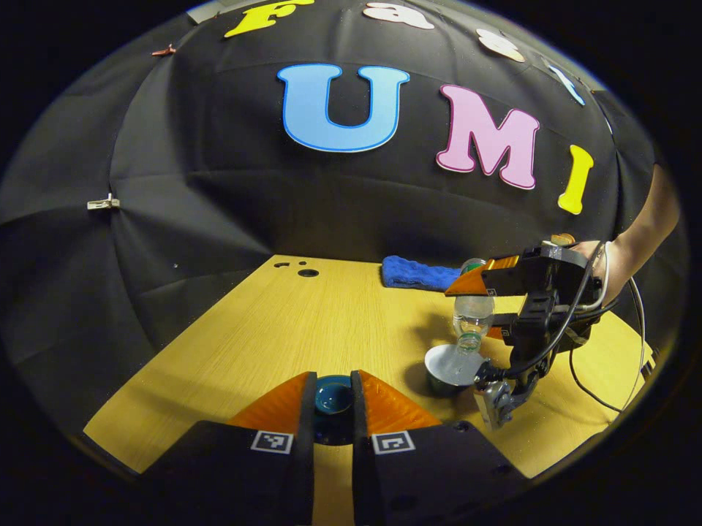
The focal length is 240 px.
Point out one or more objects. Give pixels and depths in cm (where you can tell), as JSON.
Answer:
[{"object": "blue fuzzy cloth", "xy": [418, 273], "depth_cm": 61.4}, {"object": "dark blue round teacup lid", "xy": [333, 395], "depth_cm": 11.0}, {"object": "green neck ring", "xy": [469, 336]}, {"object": "pale grey round teacup", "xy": [450, 365]}]

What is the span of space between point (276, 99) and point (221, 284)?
25.13 inches

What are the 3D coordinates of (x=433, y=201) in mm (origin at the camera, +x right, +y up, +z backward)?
(234, 192, -600)

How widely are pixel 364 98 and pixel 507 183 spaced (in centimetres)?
49.6

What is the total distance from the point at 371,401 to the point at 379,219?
0.580 m

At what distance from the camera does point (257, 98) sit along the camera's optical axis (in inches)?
16.63

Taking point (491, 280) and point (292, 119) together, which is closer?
point (491, 280)

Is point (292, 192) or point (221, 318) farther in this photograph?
point (292, 192)

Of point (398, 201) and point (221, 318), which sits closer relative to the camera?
point (221, 318)

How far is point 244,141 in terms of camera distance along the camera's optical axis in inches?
19.24

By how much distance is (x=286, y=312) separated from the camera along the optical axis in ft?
1.329

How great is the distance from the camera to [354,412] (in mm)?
87

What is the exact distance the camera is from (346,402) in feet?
0.347

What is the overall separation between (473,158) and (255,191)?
62.0 cm

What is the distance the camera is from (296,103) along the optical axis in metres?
0.439

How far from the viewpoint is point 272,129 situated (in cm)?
47.9

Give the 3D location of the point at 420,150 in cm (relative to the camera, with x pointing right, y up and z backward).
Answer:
(18.9, 33.3, -52.3)

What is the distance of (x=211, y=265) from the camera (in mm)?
612
